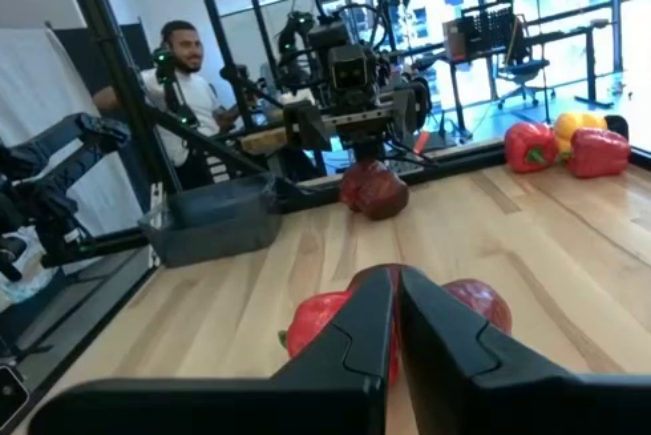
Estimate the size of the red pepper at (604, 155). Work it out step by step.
Actual span ≈ 7.4 cm
Edge pixels: (573, 149), (627, 160)
Apparent span = √((627 - 573)² + (160 - 149)²) = 55 px
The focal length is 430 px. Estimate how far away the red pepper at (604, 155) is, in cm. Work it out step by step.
Distance from the camera = focal length · actual span / apparent span = 430 · 7.4 / 55 = 57.9 cm
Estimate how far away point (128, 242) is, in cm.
79.2
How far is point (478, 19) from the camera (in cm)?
368.8
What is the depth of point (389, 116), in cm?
56.9
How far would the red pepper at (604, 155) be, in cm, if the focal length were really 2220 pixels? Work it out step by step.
Distance from the camera = focal length · actual span / apparent span = 2220 · 7.4 / 55 = 298.7 cm
